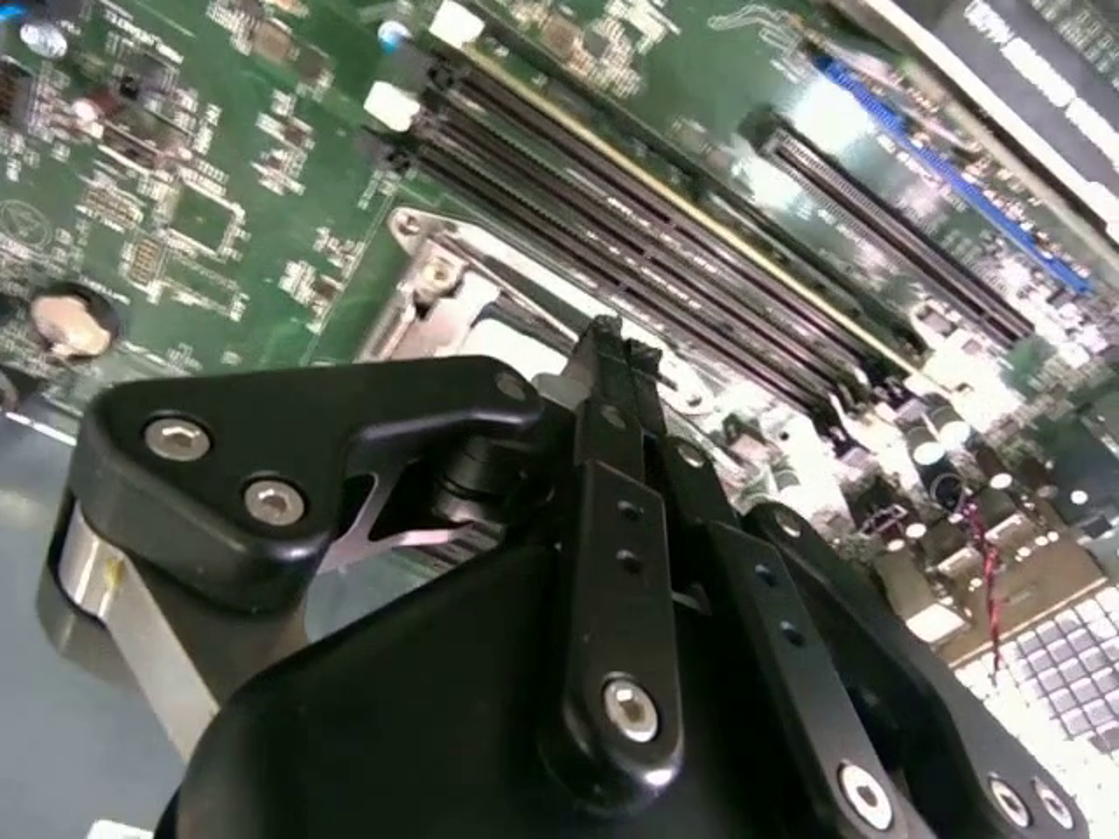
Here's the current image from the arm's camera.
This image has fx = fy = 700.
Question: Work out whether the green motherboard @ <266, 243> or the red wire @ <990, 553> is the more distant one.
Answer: the red wire

